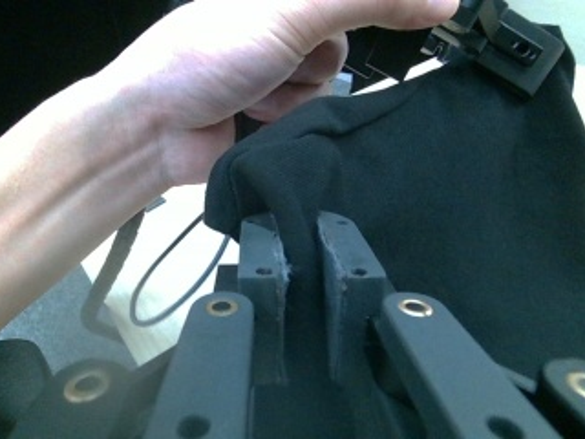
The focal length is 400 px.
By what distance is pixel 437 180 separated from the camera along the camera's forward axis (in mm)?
173

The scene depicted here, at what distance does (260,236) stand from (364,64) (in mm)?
144

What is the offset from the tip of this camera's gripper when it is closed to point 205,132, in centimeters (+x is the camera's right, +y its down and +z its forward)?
(-3.6, -4.3, 5.1)

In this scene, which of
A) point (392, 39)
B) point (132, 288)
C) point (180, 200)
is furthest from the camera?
point (180, 200)

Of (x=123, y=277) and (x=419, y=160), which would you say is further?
(x=123, y=277)

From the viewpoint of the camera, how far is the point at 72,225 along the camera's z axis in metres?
0.156

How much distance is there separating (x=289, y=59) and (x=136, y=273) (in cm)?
21.4

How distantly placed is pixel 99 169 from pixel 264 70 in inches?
2.99

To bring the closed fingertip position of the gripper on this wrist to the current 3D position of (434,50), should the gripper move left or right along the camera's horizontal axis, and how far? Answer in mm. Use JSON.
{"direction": "right", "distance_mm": 70}

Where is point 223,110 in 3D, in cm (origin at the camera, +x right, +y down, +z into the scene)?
(-2.7, -4.3, 15.4)

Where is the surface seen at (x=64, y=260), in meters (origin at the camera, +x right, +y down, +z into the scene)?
(-0.097, 0.018, 0.162)

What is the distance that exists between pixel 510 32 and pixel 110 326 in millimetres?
278

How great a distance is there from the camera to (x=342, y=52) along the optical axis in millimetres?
171

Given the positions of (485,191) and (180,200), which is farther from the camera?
(180,200)

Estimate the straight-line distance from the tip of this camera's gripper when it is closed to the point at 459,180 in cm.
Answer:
10.1

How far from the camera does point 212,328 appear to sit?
6.4 cm

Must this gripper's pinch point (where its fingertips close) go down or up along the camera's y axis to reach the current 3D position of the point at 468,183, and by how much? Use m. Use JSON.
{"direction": "up", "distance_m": 0.022}

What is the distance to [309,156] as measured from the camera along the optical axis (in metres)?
0.124

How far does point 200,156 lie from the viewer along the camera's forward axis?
0.167 meters

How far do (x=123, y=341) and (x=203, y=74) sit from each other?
7.56 inches

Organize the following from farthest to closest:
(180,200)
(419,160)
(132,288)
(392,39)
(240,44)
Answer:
(180,200), (132,288), (392,39), (419,160), (240,44)

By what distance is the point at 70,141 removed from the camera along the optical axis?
145 millimetres

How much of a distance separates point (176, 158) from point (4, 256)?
7.8 centimetres

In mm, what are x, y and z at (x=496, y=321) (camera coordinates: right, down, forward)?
(92, 46, 189)

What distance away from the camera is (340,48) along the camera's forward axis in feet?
0.557

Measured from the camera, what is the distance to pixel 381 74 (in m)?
0.208

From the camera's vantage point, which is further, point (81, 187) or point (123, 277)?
point (123, 277)
